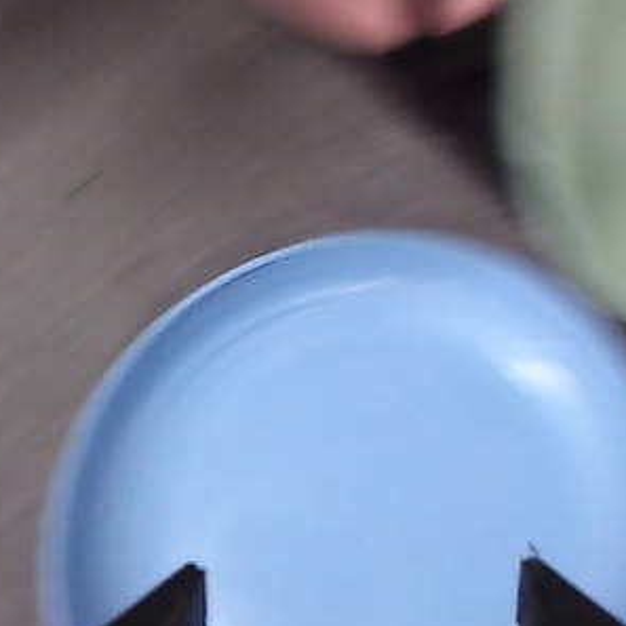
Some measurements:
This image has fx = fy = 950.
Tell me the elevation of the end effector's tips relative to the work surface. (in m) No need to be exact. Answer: Approximately 0.20m
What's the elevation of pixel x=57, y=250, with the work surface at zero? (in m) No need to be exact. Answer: Approximately 0.00m
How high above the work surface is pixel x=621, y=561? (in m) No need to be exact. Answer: Approximately 0.02m
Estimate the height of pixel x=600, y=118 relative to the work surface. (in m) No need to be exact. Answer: Approximately 0.08m
